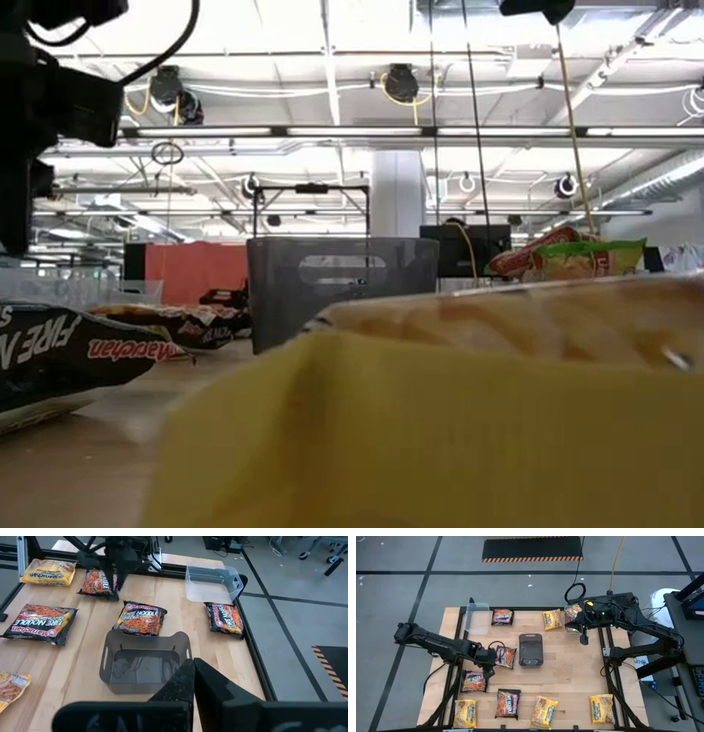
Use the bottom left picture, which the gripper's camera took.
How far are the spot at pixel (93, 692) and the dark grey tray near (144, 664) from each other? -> 0.135 metres
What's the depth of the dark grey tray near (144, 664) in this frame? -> 0.460 metres
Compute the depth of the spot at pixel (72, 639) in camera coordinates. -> 0.469 metres
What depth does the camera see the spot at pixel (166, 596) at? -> 0.640 metres
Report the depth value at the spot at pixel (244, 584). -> 0.734 metres
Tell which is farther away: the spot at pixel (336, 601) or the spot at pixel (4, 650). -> The spot at pixel (336, 601)
